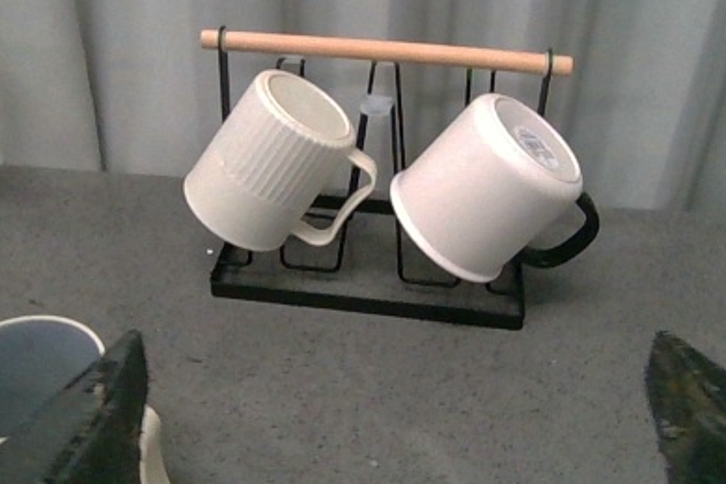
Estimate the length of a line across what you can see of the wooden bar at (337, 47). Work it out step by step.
Actual span ≈ 24.9 cm
Opposite edges: (200, 37), (572, 65)
Span in pixels = √((572 − 200)² + (65 − 37)²) = 373 px
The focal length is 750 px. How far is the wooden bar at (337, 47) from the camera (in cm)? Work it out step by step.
Depth = focal length × actual span / span in pixels = 750 × 24.9 / 373 = 50.1 cm
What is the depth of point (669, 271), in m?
0.588
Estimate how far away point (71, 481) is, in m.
0.074
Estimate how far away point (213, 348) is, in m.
0.504
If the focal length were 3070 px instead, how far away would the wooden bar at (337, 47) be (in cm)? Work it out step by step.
Depth = focal length × actual span / span in pixels = 3070 × 24.9 / 373 = 204.9 cm
